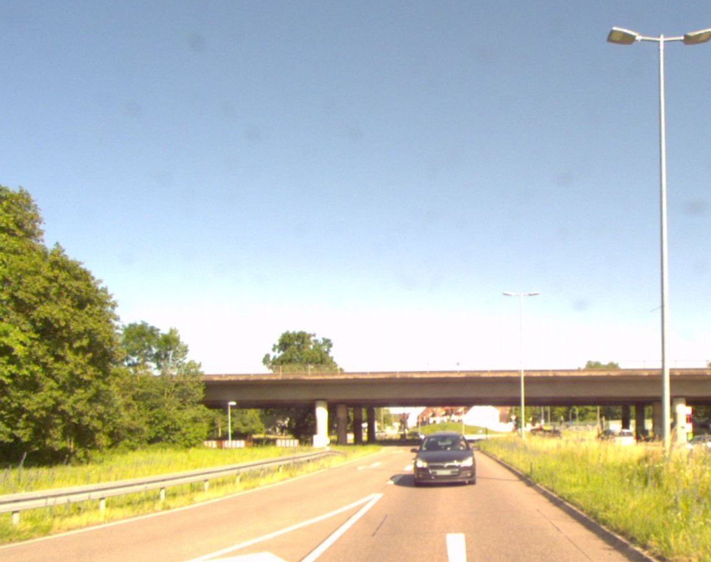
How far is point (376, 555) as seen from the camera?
24.9 feet

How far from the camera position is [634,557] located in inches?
236

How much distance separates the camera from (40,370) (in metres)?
22.1

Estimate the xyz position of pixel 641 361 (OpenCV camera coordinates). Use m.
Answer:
(25.18, 6.60, 49.65)

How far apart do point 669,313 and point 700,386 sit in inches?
1804

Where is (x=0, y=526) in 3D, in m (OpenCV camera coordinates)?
(-6.76, 4.75, 11.93)

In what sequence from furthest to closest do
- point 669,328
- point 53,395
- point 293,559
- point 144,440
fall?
point 144,440
point 53,395
point 669,328
point 293,559

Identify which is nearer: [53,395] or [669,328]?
[669,328]

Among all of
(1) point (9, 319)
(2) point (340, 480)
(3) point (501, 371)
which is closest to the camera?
(2) point (340, 480)

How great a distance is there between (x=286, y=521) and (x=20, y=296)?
14397 mm

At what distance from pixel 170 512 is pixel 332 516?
14.2ft

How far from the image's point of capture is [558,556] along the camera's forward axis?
680 cm

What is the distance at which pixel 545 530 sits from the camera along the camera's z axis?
28.4 ft

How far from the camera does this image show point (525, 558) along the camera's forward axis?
6.85 meters

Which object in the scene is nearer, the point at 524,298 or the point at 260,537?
the point at 260,537

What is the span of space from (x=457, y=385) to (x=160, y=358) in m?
25.4

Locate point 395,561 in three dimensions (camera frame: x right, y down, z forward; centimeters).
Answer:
(49, 355, 715)

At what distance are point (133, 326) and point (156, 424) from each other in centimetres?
786

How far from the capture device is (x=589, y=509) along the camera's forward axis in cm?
897

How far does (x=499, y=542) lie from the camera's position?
26.2 ft

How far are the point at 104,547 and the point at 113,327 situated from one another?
14880 mm

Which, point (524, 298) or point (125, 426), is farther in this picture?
point (125, 426)

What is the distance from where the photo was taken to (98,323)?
24.0 metres
